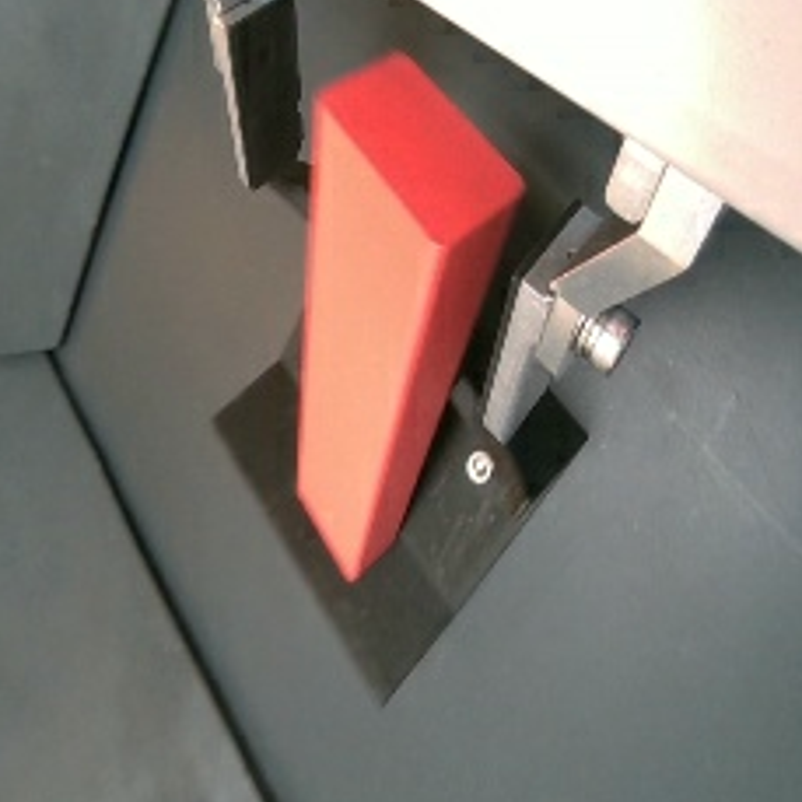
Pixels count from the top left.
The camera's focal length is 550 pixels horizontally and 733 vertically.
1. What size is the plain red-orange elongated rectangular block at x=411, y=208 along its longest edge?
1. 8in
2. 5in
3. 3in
2
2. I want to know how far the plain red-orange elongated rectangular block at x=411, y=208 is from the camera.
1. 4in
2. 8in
1
